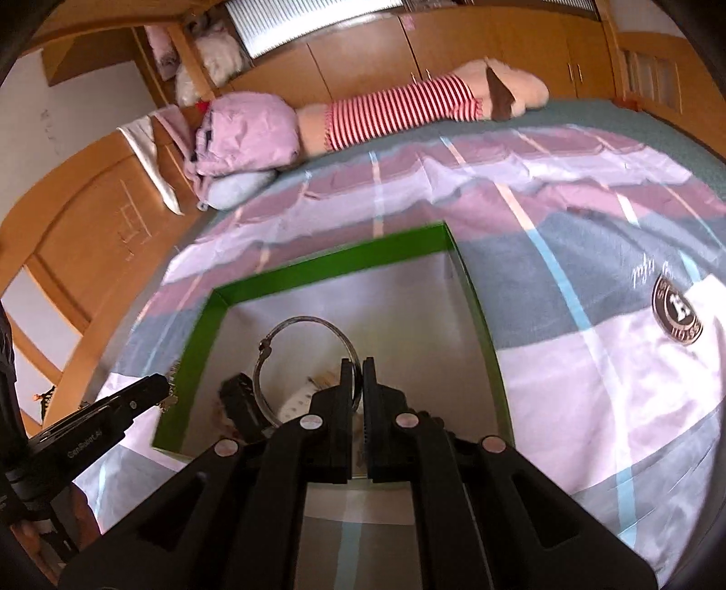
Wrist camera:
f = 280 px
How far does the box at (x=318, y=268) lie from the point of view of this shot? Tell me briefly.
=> Maybe 28.6 cm.
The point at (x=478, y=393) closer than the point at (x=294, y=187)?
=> Yes
